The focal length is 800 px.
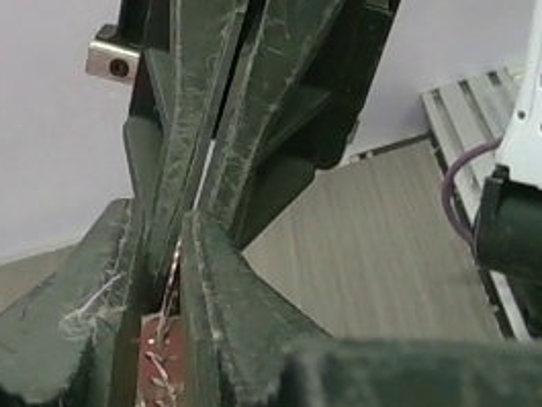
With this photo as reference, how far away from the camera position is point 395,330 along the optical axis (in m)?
0.67

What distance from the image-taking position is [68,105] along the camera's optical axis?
0.82 m

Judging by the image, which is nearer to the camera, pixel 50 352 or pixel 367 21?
pixel 50 352

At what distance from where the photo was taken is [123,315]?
98 mm

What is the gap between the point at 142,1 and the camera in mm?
214

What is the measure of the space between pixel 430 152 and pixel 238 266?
2.333ft

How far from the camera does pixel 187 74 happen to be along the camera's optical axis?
0.16 metres

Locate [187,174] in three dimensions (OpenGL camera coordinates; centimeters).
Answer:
(-1.7, 0.6, -15.9)

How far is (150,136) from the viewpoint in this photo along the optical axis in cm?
20.7

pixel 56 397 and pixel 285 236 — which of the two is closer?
pixel 56 397

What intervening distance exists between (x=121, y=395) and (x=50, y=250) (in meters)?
0.86

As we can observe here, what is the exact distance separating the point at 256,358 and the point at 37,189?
859 millimetres

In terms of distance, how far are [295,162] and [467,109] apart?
0.64 metres

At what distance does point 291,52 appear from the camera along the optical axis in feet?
0.55

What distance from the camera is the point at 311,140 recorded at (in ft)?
0.70

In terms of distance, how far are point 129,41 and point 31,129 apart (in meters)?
0.66

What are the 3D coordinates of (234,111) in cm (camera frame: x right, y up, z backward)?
(-0.8, 1.9, -16.3)

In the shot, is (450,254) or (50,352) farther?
(450,254)

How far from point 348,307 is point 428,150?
0.19m

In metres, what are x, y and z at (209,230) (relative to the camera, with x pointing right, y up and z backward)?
(-0.010, -0.004, -0.127)

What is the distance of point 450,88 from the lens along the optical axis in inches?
33.44

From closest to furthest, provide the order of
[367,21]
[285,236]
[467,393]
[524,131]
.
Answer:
[467,393]
[367,21]
[524,131]
[285,236]

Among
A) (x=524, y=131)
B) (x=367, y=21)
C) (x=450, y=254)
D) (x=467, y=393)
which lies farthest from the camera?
(x=450, y=254)
